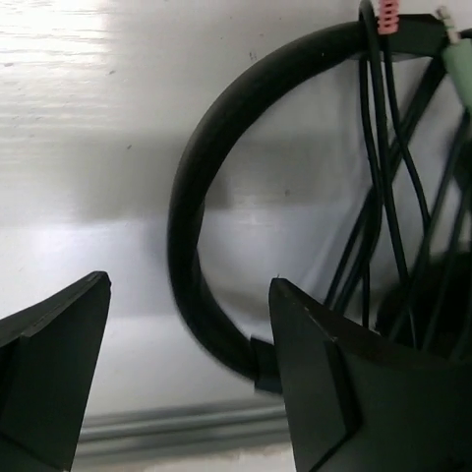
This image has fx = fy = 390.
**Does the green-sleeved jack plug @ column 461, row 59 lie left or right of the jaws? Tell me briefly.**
Right, I think.

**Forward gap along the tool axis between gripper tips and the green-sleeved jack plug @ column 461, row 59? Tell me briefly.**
0.042 m or so.

